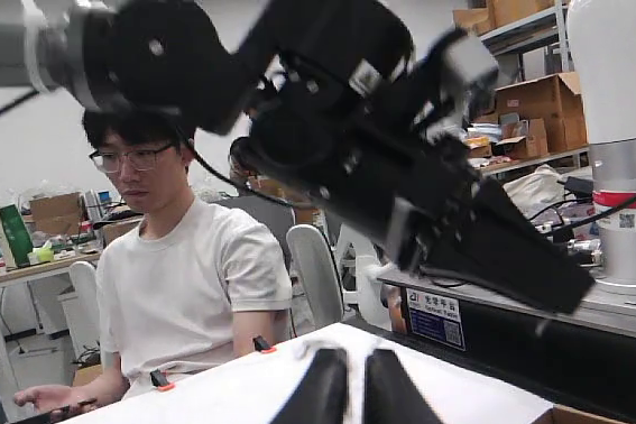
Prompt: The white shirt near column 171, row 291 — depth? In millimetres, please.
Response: 962 mm

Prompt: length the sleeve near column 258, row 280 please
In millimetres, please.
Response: 163 mm

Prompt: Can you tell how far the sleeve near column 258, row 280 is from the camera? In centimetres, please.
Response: 94.7 cm

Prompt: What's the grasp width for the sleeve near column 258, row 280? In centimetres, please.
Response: 10.7 cm

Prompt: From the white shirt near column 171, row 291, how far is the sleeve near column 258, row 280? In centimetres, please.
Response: 15.7 cm

